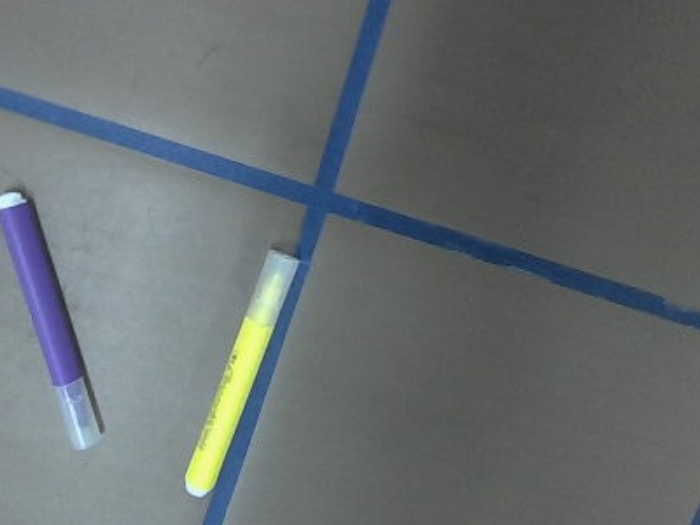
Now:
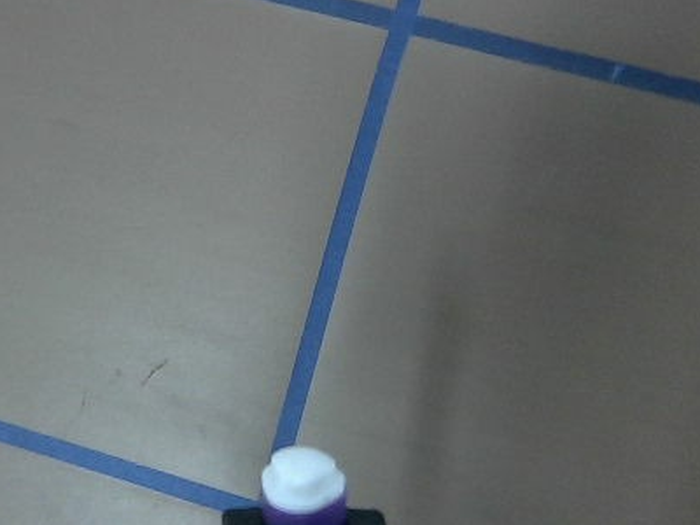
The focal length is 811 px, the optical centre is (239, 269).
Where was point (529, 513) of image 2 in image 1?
[570, 197]
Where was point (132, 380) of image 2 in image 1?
[187, 61]
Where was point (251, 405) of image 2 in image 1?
[309, 88]
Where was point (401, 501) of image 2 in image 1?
[451, 185]
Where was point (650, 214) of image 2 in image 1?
out of view
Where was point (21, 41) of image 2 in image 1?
out of view
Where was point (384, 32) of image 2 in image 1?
out of view
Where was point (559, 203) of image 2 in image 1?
out of view
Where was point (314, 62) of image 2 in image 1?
out of view
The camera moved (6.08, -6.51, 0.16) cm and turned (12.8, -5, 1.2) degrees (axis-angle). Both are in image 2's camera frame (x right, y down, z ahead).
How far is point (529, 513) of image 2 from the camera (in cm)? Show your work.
Same point in image 1: (570, 197)
Lens distortion: small
With the camera's turn undone = (570, 197) rotated by (-12.8, 5, -1.2) degrees = (658, 372)
Disparity in y = 372 − 513 = -141 px
Pixels from centre = 372 − 269 = 103 px
Depth = (focal length × move down − pixels from centre × move ahead) ÷ disparity = (811 × (-6.51) − 103 × 0.16) ÷ (-141) = (-5279.61 − 16.48) ÷ (-141) = -5296.09 ÷ (-141) = 37.6 cm
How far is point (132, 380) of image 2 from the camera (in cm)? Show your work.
Same point in image 1: (187, 61)
Lens distortion: small
With the camera's turn undone = (187, 61) rotated by (-12.8, 5, -1.2) degrees = (256, 247)
Disparity in y = 247 − 380 = -133 px
Pixels from centre = 247 − 269 = -22 px
Depth = (focal length × move down − pixels from centre × move ahead) ÷ disparity = (811 × (-6.51) − (-22) × 0.16) ÷ (-133) = (-5279.61 − (-3.52)) ÷ (-133) = -5276.09 ÷ (-133) = 39.7 cm
